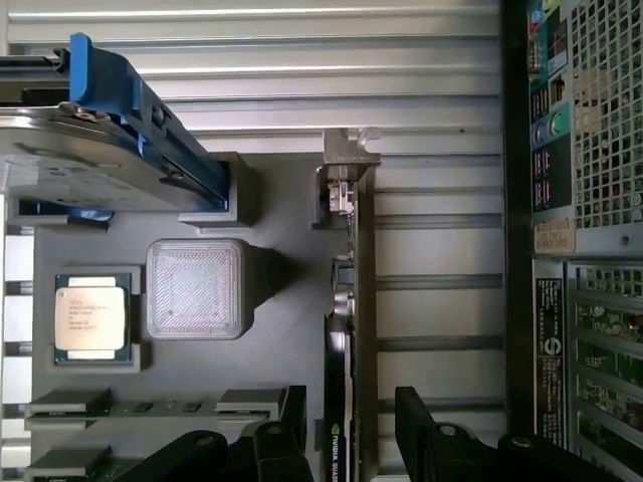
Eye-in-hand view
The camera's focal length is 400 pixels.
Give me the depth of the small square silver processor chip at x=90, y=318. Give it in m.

0.229 meters

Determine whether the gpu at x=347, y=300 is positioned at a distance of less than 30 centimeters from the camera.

yes

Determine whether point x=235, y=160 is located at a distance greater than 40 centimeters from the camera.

no

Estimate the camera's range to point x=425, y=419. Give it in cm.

11.0 centimeters

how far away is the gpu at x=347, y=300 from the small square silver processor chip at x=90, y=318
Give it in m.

0.156 meters

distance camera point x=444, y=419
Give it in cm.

24.8 centimeters

